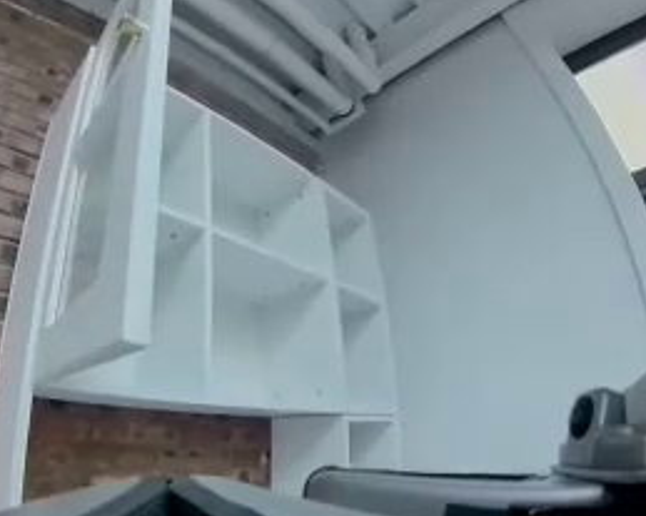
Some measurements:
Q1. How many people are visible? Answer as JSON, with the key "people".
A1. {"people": 0}

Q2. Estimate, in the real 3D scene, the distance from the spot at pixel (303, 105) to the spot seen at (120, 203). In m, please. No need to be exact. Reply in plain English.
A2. roughly 1.57 m

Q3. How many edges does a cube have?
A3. Twelve edges

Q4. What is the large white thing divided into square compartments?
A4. It is an empty white shelving unit.

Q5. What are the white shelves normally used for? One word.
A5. Storage

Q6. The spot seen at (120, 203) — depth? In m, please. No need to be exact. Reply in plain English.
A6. 0.22 m, roughly.

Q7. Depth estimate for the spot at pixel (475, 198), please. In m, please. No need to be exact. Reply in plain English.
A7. I'd estimate 1.52 m.

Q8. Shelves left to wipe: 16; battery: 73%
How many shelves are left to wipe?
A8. 16 shelves

